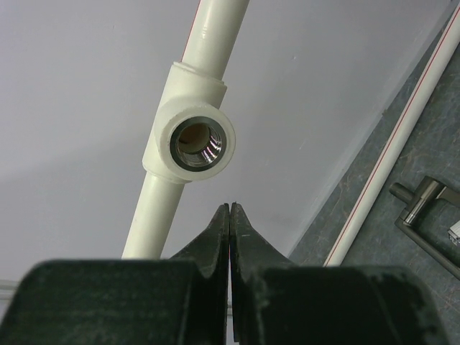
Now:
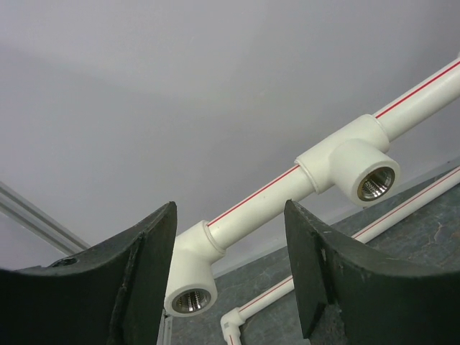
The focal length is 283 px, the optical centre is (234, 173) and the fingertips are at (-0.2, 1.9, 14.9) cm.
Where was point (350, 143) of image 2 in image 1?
[163, 113]
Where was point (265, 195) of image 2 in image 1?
[136, 218]
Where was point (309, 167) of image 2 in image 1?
[151, 167]
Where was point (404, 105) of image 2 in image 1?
[197, 30]
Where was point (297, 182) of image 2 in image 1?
[153, 187]
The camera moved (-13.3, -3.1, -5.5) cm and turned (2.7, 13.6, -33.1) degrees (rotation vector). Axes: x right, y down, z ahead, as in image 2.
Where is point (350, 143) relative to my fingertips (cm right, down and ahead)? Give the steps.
Match in image 1: (163, 113)
Lens distortion: small
With the camera's turn undone = (163, 113) rotated by (-2.7, -13.6, 33.1) degrees = (136, 72)
Disparity in x = 136 - 350 = -214 px
Pixels from centre = 136 - 234 = -98 px
Depth = (focal length * move right - pixels from centre * move ahead) / disparity = (283 * (-13.3) - (-98) * (-5.5)) / (-214) = (-3763.9 - 539) / (-214) = -4302.9 / (-214) = 20.1 cm
Right of the camera = (x - centre x) * depth / focal length = (350 - 234) * 20.1 / 283 = 8.2 cm
Down from the camera = (y - centre y) * depth / focal length = (143 - 173) * 20.1 / 283 = -2.1 cm
Offset = (right, down, depth) - fingertips = (8.2, -2.1, 20.1) - (-0.2, 1.9, 14.9) = (8.4, -4.0, 5.2) cm
Would closing now pinch that exact spot? no
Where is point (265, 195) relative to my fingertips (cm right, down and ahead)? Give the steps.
Match in image 1: (136, 218)
Lens distortion: small
With the camera's turn undone = (136, 218) rotated by (-2.7, -13.6, 33.1) degrees = (41, 148)
Disparity in x = 41 - 265 = -224 px
Pixels from centre = 41 - 234 = -193 px
Depth = (focal length * move right - pixels from centre * move ahead) / disparity = (283 * (-13.3) - (-193) * (-5.5)) / (-224) = (-3763.9 - 1061.5) / (-224) = -4825.4 / (-224) = 21.5 cm
Right of the camera = (x - centre x) * depth / focal length = (265 - 234) * 21.5 / 283 = 2.4 cm
Down from the camera = (y - centre y) * depth / focal length = (195 - 173) * 21.5 / 283 = 1.7 cm
Offset = (right, down, depth) - fingertips = (2.4, 1.7, 21.5) - (-0.2, 1.9, 14.9) = (2.6, -0.2, 6.6) cm
Would closing now pinch that exact spot? no
